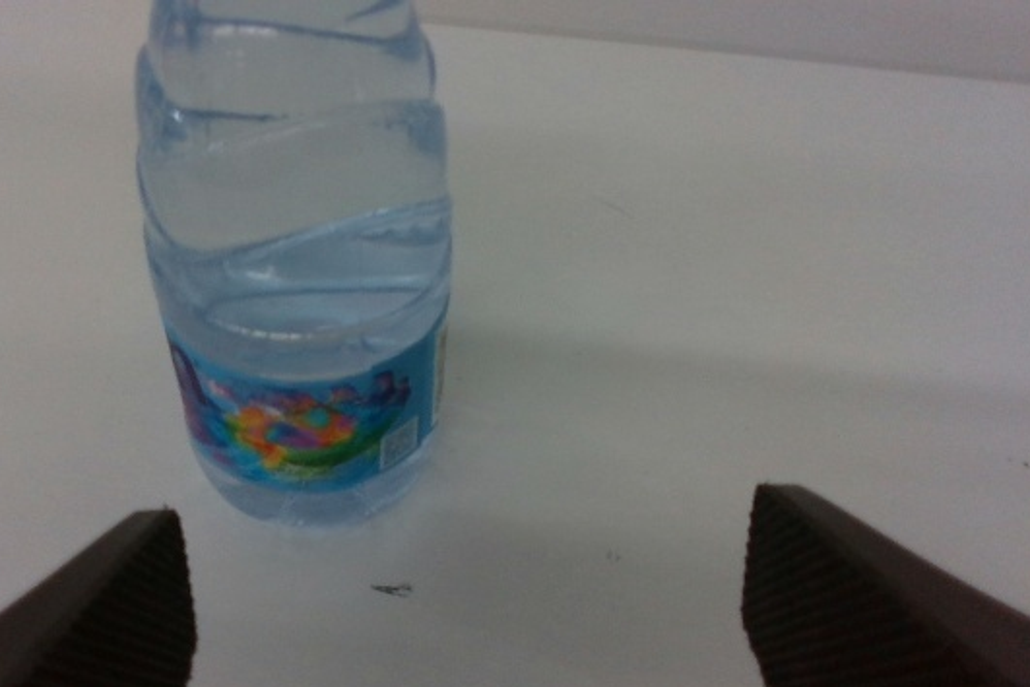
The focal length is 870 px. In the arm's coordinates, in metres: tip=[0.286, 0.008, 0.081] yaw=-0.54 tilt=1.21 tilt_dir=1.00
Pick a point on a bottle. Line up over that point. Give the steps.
Bottle: pixel (299, 272)
Going straight down, the gripper lands: below the picture
Offset right in the picture ≈ -0.033 m
Offset up in the picture ≈ 0.070 m
Picture right, in the arm's axes = (cos(yaw), sin(yaw)) = (cos(-0.54), sin(-0.54)) = (0.858, -0.514)
Picture up, in the arm's axes = (-sin(yaw), cos(yaw)) = (0.514, 0.858)
Move = offset right × picture right + offset up × picture up = -0.033 × (0.858, -0.514) + 0.070 × (0.514, 0.858) = (0.008, 0.077) m
New position = tip + move = (0.286, 0.008) + (0.008, 0.077) = (0.294, 0.085) m
Length of the move = √(0.008² + 0.077²) = 0.077 m
Already lined up (within 0.02 m)? 0.077 ≥ 0.02, so no
